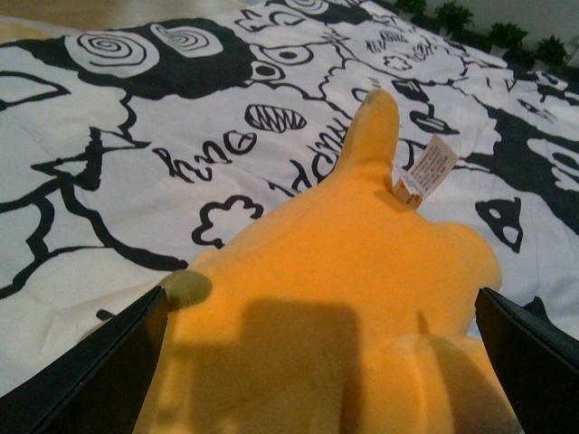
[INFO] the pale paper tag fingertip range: 120 mm
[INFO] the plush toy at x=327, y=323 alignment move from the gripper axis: right by 6 mm; down by 30 mm
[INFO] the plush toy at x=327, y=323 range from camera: 134 mm
